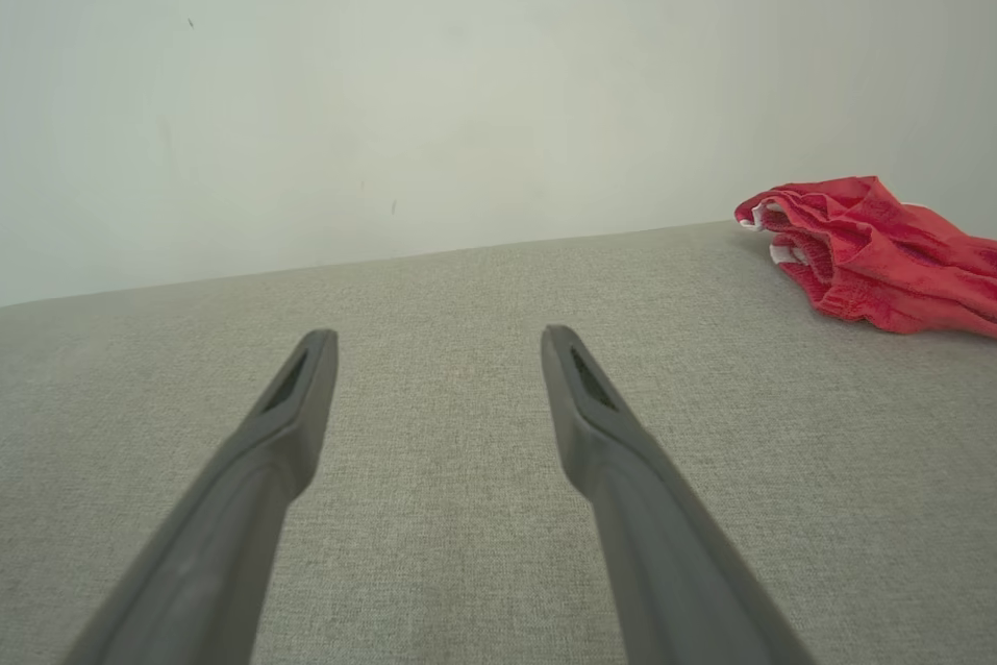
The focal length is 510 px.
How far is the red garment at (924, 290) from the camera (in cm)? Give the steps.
Real size ≈ 6.4 cm
Edges: (903, 333), (957, 228)
Size in pixels = √((957 - 903)² + (333 - 228)²) = 118 px
Depth = focal length × real size / size in pixels = 510 × 6.4 / 118 = 27.7 cm
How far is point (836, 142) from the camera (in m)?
0.557
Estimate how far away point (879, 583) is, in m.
0.173
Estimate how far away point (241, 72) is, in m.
0.586
